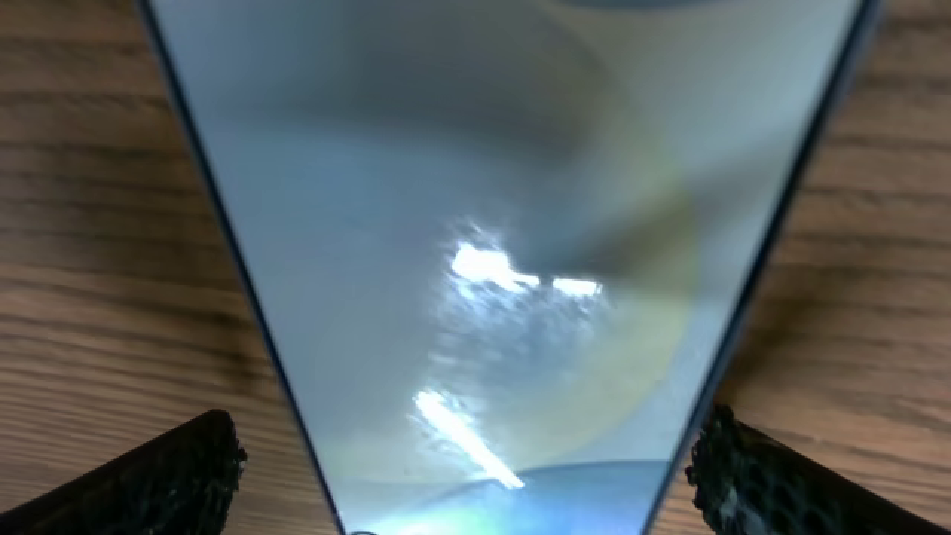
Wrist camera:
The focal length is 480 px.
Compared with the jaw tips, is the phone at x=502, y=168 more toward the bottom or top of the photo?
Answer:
Top.
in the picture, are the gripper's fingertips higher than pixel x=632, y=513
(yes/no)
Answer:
Yes.
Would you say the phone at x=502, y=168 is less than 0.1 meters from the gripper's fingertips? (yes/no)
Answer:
Yes.
